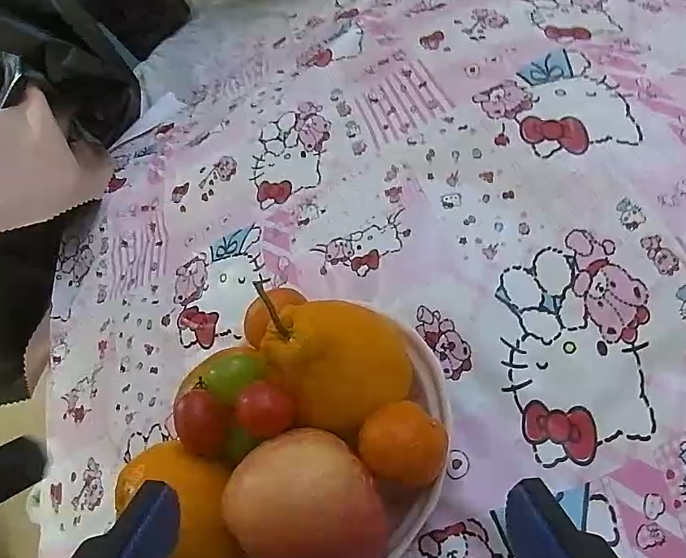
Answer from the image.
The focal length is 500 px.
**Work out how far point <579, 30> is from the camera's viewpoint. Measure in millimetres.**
395 millimetres

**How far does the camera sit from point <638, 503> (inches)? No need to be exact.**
8 inches

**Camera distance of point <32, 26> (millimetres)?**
638 millimetres

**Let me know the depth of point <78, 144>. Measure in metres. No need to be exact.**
0.67 metres

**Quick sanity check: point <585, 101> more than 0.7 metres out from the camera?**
Nope

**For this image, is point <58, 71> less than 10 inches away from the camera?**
Nope

